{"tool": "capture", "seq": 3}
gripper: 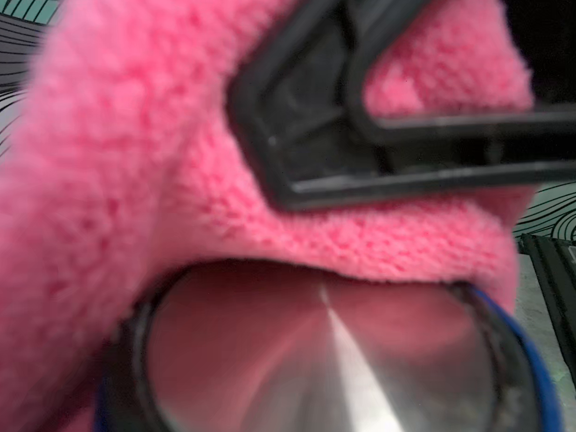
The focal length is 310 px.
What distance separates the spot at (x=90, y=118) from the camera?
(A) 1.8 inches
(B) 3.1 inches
A
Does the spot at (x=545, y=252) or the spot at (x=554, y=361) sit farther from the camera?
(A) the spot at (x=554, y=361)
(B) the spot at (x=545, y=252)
B
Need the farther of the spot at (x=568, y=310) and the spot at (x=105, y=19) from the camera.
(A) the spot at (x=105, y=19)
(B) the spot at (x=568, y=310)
B
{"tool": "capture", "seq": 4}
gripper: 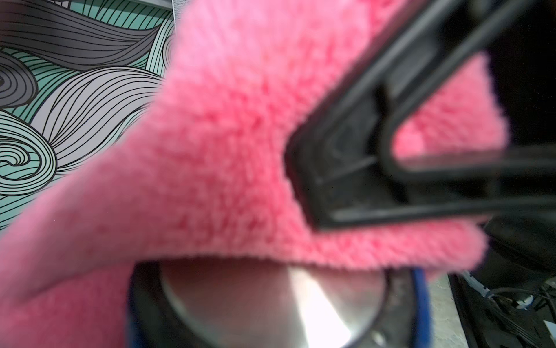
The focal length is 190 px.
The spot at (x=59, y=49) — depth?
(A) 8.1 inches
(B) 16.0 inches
B
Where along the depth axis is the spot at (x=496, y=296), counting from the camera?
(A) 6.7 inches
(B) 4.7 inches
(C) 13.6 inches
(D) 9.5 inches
D
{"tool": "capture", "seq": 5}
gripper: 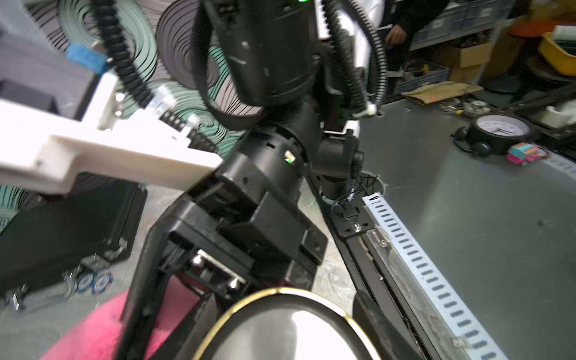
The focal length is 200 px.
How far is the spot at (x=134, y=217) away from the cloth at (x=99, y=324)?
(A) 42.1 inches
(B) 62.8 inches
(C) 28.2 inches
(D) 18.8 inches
D
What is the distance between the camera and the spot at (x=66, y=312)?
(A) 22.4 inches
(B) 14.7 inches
B
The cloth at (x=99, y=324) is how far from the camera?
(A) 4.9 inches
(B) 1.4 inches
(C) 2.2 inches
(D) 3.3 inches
D
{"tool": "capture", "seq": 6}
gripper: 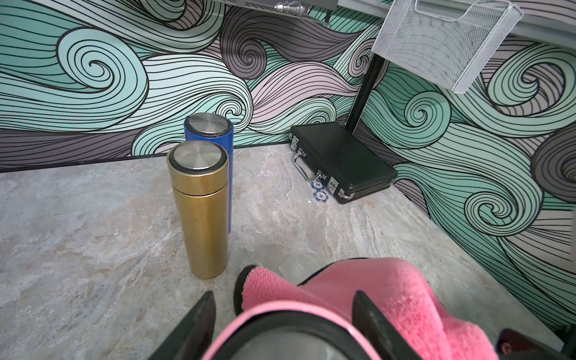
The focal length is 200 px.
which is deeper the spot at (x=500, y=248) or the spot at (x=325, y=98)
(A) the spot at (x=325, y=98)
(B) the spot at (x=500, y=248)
A
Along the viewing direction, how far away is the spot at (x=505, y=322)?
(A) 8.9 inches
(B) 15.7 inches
B
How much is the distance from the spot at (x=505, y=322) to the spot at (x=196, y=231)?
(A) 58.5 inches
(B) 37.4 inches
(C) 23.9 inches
C
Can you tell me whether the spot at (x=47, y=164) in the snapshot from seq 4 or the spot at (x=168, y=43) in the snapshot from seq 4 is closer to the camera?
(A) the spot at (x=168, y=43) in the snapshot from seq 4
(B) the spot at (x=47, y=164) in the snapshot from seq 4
B
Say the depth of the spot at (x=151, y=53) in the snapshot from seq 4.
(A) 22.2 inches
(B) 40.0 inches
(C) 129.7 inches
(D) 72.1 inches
A
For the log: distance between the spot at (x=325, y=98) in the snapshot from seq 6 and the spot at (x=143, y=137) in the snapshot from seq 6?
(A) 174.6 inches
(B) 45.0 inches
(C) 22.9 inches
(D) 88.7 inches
C
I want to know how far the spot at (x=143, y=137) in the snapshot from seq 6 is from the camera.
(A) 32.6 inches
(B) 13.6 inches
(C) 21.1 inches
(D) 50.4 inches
C
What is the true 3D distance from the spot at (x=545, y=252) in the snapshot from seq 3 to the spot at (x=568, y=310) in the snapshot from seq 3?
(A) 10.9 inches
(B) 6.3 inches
B
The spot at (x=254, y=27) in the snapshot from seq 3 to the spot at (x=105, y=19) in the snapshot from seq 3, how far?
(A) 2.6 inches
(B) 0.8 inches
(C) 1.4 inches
B
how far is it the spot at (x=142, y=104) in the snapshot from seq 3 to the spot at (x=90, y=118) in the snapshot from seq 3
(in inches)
0.3 inches.
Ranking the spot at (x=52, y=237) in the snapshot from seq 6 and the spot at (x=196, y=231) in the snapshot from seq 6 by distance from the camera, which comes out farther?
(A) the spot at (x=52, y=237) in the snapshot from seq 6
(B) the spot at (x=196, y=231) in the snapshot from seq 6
A
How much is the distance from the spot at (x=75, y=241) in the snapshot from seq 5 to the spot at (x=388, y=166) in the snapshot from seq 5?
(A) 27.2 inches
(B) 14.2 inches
A
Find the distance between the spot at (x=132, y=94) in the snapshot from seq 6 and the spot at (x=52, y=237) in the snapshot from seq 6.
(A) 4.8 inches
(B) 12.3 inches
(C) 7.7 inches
B
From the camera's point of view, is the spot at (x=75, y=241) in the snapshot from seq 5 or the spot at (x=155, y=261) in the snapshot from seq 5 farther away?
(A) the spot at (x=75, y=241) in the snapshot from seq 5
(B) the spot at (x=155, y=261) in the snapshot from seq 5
A
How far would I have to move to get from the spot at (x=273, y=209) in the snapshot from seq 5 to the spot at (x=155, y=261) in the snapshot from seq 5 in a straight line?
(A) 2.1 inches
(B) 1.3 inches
A
